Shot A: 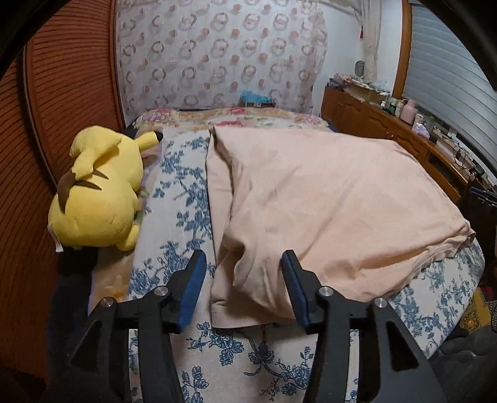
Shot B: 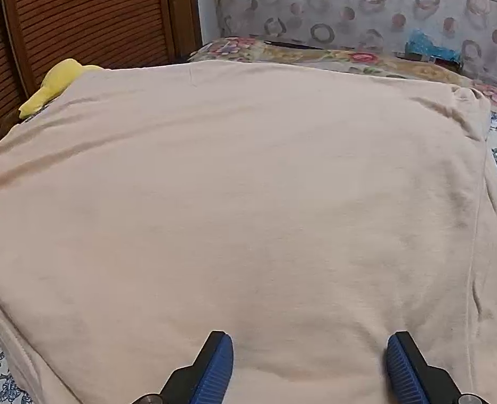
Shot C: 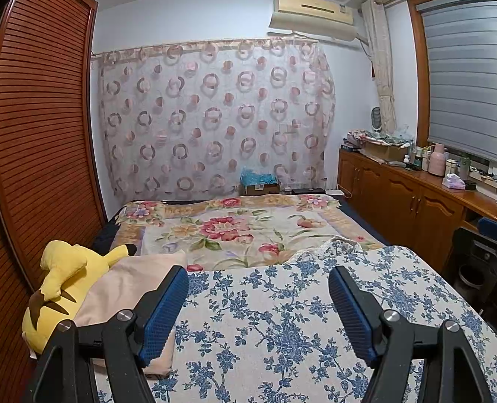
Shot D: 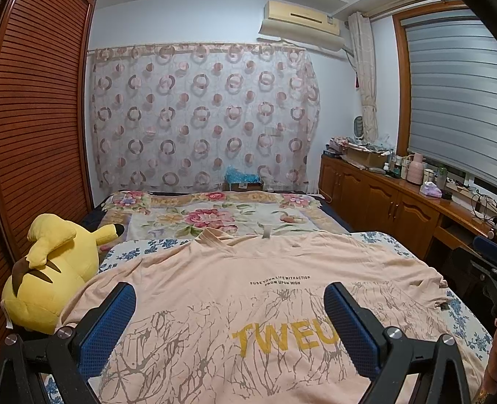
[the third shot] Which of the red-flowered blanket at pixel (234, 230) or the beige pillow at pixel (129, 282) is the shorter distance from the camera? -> The beige pillow.
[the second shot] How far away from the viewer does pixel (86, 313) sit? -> It's 13.8 centimetres away.
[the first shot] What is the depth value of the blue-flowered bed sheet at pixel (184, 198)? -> It's roughly 21.4 centimetres from the lens.
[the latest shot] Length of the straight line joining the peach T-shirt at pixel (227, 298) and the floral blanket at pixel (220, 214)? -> It comes to 92.0 centimetres.
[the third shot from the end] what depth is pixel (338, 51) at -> That's 128.0 centimetres.
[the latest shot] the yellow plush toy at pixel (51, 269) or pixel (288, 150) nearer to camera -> The yellow plush toy at pixel (51, 269) is in front.
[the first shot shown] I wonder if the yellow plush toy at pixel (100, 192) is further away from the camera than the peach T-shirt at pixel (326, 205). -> Yep.
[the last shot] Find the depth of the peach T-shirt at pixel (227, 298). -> It's about 28.9 centimetres away.
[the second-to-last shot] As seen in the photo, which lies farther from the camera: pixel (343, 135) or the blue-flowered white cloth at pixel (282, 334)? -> It's pixel (343, 135).
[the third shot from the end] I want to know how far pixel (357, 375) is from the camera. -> 9.8 centimetres from the camera.
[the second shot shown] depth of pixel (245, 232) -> Somewhere near 16.2 centimetres.
